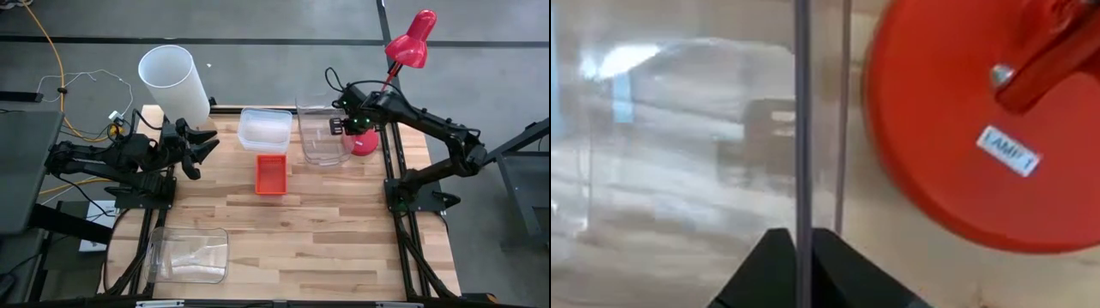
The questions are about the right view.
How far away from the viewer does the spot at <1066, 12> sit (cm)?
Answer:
Roughly 18.8 centimeters from the viewpoint.
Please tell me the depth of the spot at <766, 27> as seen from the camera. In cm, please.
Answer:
26.5 centimeters.
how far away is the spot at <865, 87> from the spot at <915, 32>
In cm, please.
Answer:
approx 3.2 centimeters
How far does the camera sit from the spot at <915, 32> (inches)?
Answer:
Looks like 9.5 inches.
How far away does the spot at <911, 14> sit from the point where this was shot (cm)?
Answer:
It's roughly 24.1 centimeters from the lens.
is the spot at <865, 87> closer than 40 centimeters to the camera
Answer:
Yes.
